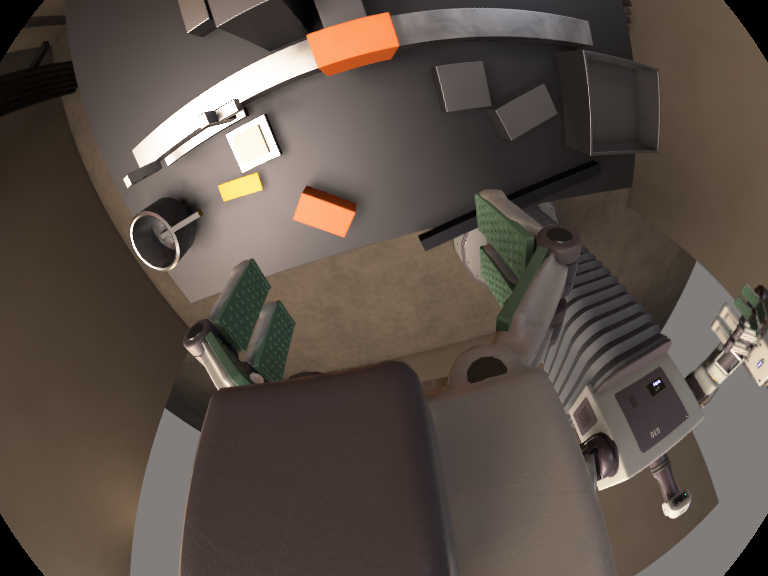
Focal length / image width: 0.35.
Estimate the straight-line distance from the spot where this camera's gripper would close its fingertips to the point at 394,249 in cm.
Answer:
141.4

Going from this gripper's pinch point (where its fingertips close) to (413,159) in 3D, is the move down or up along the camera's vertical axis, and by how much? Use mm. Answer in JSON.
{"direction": "up", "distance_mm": 239}

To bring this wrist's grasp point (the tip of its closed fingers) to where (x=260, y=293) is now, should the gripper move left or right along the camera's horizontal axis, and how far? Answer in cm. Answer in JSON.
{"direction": "left", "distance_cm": 5.6}

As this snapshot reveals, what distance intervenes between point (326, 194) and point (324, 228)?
0.07m

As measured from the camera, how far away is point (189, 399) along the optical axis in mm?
2623

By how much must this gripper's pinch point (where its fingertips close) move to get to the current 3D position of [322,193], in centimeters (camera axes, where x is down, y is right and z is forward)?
(-17.4, -11.5, 36.0)

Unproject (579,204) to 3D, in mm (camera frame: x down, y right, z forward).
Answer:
(-551, 1289, 1383)

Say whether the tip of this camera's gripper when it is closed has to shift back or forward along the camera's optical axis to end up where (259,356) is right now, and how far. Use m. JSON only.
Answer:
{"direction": "back", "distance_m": 0.022}

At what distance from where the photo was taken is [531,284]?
0.06 metres

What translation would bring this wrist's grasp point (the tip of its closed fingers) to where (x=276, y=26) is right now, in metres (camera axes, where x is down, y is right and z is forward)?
(-0.353, -0.144, 0.089)

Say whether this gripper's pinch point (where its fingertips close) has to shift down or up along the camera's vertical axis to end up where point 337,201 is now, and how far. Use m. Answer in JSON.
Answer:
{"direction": "up", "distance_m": 0.156}

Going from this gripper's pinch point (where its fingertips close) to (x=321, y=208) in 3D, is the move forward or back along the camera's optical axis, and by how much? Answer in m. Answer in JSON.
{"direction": "forward", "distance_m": 0.346}

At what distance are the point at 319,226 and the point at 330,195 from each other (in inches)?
2.62

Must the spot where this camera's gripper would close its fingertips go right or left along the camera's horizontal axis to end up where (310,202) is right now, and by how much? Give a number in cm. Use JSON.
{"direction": "left", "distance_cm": 13.1}

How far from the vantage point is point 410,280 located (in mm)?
1681

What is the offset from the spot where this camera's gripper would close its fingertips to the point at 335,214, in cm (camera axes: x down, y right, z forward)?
(-12.8, -8.6, 35.6)

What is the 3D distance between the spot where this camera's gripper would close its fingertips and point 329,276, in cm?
151.8

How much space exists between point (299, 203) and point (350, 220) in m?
0.10

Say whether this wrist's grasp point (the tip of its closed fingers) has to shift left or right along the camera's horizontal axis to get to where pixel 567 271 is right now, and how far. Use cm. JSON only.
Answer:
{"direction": "right", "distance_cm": 6.4}

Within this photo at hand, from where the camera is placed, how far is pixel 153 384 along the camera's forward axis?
1288 millimetres
